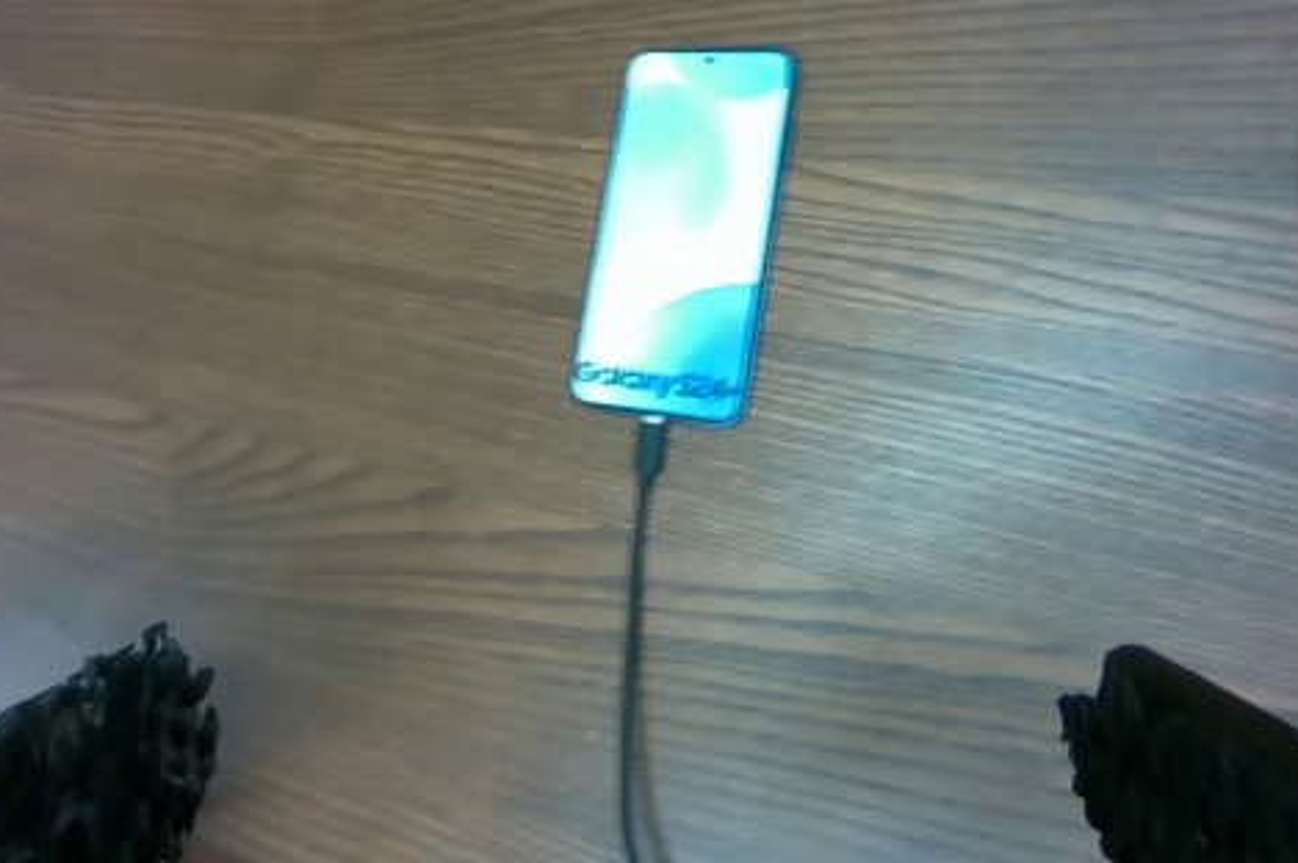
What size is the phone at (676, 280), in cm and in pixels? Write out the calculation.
Actual size ≈ 15.8 cm
Edges: (656, 414), (713, 48)
Size in the image = √((713 − 656)² + (414 − 48)²) = 370 px
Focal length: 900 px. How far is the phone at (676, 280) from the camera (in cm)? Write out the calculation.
Depth = focal length × actual size ÷ size in the image = 900 × 15.8 ÷ 370 = 38.4 cm
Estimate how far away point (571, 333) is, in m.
0.390
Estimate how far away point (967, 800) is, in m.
0.312
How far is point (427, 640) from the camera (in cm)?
38.7
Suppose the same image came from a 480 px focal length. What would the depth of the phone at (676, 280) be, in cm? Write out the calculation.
Depth = focal length × actual size ÷ size in the image = 480 × 15.8 ÷ 370 = 20.5 cm
